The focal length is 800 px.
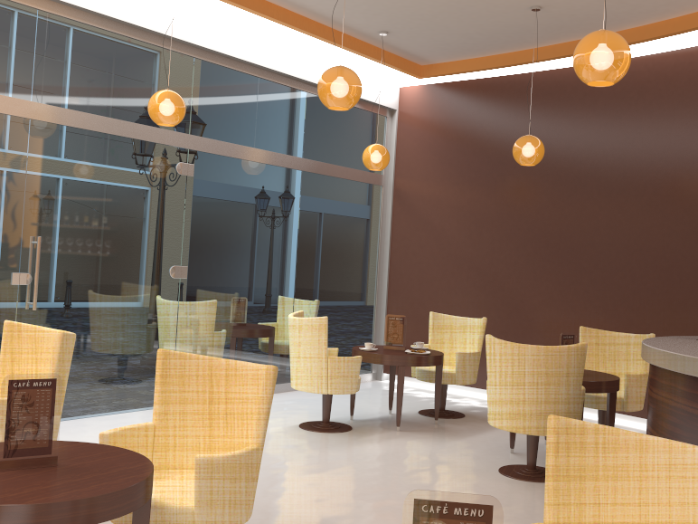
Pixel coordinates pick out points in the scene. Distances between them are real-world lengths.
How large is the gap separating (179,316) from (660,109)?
5223mm

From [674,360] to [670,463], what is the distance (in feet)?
6.48

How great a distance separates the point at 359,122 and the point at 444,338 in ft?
9.84

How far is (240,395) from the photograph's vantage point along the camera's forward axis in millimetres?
3791

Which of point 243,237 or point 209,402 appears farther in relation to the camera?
point 243,237

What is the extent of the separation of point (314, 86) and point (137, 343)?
3.60 metres

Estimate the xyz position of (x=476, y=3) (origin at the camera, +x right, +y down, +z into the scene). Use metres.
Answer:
(1.21, -2.44, 7.48)

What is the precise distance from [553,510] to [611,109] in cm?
667

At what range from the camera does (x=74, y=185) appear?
6.89 m

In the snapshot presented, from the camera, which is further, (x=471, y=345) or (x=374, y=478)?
(x=471, y=345)

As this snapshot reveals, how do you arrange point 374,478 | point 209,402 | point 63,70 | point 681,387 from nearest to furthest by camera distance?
point 209,402 < point 681,387 < point 374,478 < point 63,70

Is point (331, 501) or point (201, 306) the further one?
point (201, 306)

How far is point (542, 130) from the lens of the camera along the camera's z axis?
9.01m

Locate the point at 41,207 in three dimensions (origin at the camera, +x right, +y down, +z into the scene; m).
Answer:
(-2.54, -0.45, 6.66)

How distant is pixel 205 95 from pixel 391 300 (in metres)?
3.74

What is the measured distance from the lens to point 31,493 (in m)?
2.63

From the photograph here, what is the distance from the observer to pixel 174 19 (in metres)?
7.51

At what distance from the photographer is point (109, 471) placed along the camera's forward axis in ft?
9.65

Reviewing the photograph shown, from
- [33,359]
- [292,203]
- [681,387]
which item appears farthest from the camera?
[292,203]

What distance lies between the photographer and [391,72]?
9.91m

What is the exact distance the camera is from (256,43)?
8.34m

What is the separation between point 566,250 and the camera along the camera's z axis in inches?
344

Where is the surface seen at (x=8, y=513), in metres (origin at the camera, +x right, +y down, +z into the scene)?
(-1.04, 0.77, 2.50)
